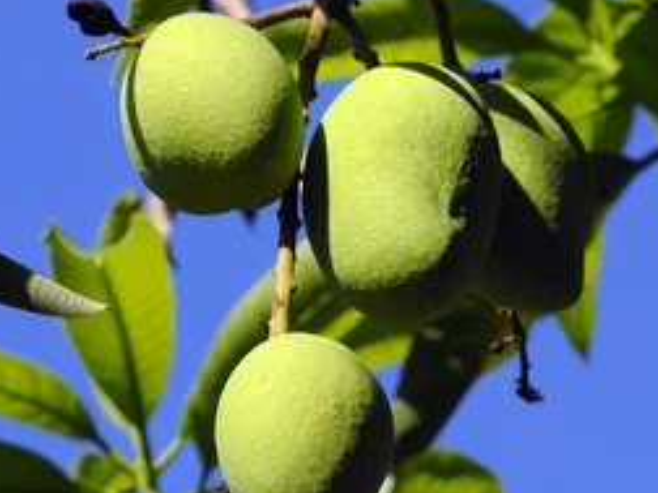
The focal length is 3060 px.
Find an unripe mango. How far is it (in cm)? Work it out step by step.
Location: (403, 191)
Edge pixels: (392, 319), (413, 66)
Size in the image = √((413 - 392)² + (319 - 66)²) = 254 px
Physical size ≈ 8.7 cm
Distance from the camera = focal length × physical size / size in the image = 3060 × 8.7 / 254 = 104.8 cm
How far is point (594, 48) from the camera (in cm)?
175.3
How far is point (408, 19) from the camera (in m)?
1.695
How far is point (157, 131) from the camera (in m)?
1.066
